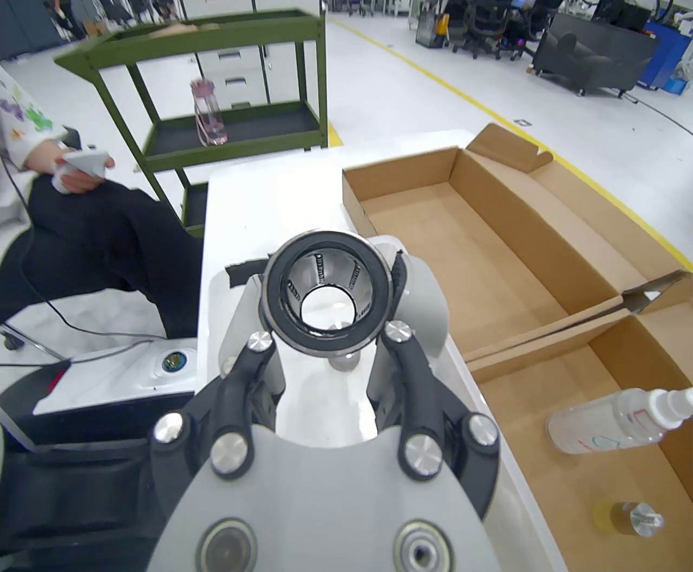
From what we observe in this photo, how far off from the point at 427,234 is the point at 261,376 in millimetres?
370

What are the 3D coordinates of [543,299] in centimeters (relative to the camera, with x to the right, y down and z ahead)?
(26.4, 3.3, 31.8)

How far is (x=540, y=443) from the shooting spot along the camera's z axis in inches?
9.08

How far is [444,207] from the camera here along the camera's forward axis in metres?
0.433

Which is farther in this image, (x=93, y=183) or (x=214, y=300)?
(x=93, y=183)

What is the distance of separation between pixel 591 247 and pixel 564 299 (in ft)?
0.294

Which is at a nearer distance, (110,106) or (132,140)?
(110,106)

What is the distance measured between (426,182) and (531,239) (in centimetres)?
20.2

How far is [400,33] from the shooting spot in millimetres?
3958

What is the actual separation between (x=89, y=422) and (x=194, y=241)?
17.33 inches

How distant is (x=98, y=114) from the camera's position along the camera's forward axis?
238.7 cm

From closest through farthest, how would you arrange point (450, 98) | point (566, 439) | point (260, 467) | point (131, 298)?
point (260, 467) → point (566, 439) → point (131, 298) → point (450, 98)

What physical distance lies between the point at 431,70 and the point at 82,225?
3.443m

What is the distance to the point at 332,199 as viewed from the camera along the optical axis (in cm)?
47.0

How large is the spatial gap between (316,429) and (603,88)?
4.122m

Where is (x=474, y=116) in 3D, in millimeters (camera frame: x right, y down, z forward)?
(1096, -1245, 1990)

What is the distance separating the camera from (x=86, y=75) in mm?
643

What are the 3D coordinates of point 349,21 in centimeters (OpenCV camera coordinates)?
(24.9, -474.9, 465.1)

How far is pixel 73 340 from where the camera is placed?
96.2cm

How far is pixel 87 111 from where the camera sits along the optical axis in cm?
244.9

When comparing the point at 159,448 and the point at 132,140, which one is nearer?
the point at 159,448

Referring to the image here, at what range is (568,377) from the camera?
0.859ft

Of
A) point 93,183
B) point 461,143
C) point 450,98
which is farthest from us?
point 450,98
